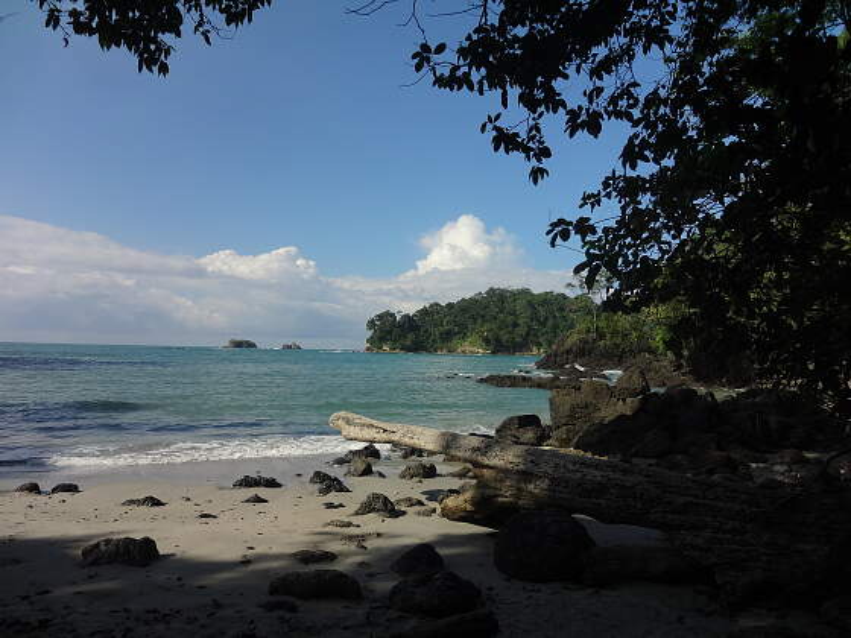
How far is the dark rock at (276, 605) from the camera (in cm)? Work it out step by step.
Edges: (259, 604), (298, 606)
Physical size ≈ 29.1 cm
Size in the image = √((298 - 259)² + (606 - 604)²) = 39 px
Focal length ≈ 540 px
Depth = focal length × physical size / size in the image = 540 × 29.1 / 39 = 402.9 cm
